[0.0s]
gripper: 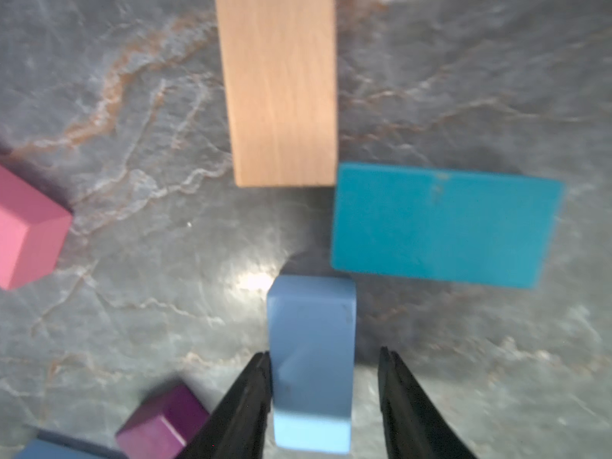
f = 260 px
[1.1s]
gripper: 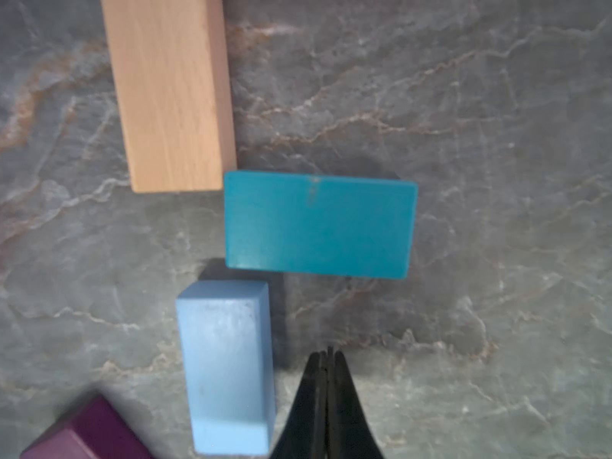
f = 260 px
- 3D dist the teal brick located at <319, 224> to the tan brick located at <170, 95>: 6 cm
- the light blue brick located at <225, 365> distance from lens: 9 cm
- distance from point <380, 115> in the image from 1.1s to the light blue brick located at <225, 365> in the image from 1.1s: 10 cm
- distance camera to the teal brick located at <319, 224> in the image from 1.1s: 8 cm
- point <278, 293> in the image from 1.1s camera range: 10 cm
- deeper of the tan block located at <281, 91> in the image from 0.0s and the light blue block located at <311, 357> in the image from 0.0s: the light blue block
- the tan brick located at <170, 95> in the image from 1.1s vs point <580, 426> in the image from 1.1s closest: the tan brick located at <170, 95> in the image from 1.1s
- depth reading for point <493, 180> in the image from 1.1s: 9 cm
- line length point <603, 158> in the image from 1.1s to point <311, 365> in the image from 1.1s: 12 cm
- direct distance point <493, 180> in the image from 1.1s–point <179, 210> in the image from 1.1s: 11 cm
